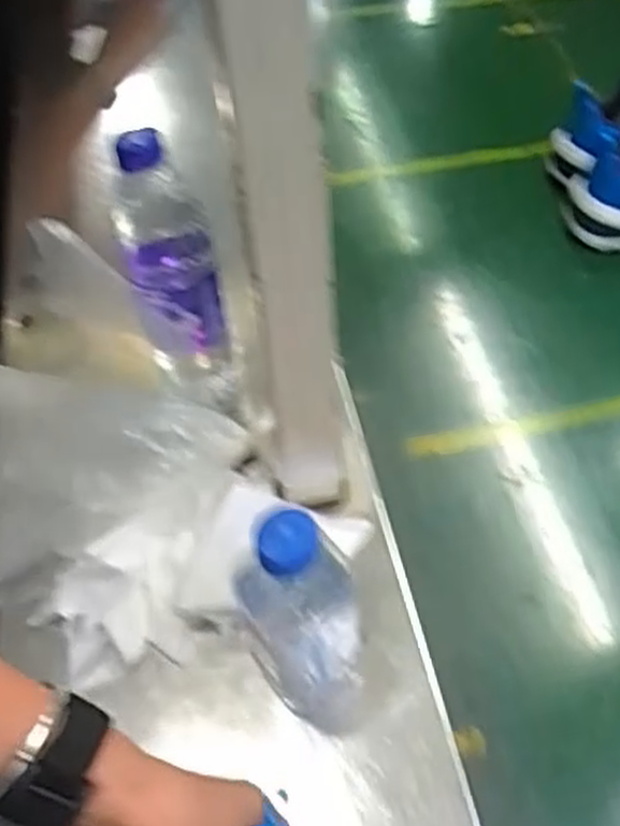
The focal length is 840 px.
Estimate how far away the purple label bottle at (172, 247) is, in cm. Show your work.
Opposite edges: (139, 128), (218, 403)
Real size ≈ 20.3 cm
Size in the image = √((218 − 139)² + (403 − 128)²) = 286 px
Depth = focal length × real size ÷ size in the image = 840 × 20.3 ÷ 286 = 59.6 cm
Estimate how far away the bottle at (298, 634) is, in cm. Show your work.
Opposite edges: (271, 511), (338, 733)
Real size ≈ 12.9 cm
Size in the image = √((338 − 271)² + (733 − 511)²) = 232 px
Depth = focal length × real size ÷ size in the image = 840 × 12.9 ÷ 232 = 46.7 cm
